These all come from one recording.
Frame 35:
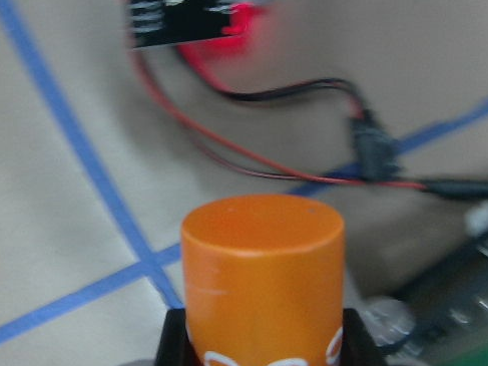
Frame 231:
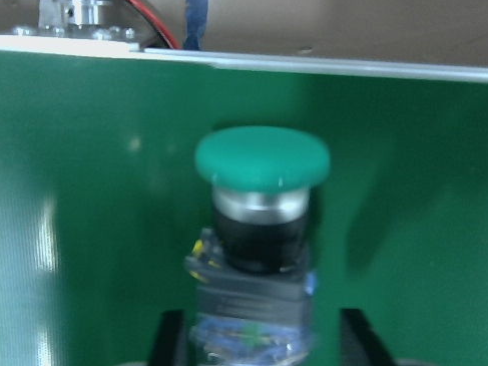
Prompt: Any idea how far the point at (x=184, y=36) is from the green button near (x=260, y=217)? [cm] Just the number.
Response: 10.6

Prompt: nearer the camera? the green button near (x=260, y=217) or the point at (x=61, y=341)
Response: green button near (x=260, y=217)

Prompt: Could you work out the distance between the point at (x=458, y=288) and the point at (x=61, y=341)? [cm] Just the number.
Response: 14.9

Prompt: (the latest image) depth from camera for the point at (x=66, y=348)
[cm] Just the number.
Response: 17.4

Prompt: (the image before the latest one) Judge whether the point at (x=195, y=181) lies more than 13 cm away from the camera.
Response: Yes

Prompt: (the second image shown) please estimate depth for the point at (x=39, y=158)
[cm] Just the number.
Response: 14.7

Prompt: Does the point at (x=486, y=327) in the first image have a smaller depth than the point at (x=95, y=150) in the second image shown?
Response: No

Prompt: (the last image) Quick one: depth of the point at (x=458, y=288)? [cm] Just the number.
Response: 17.7

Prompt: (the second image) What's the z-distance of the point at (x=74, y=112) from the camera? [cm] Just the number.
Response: 14.3

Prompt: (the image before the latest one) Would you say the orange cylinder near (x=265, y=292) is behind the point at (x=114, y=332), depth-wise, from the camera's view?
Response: No

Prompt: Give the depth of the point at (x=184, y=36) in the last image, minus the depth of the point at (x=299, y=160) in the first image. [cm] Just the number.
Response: -5.3

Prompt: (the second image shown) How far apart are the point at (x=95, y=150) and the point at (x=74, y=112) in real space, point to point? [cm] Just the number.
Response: 1.4

